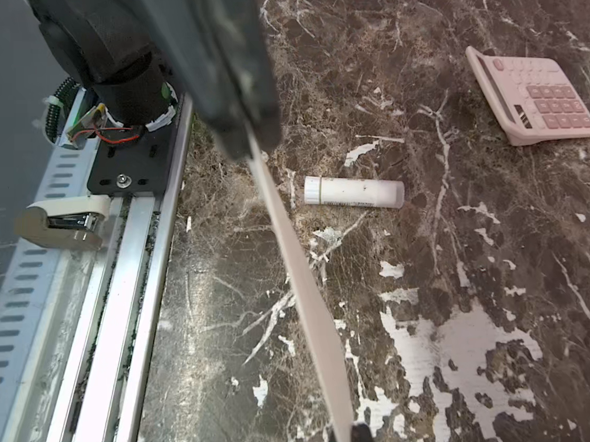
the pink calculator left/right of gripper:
Right.
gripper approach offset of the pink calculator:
35.0cm.
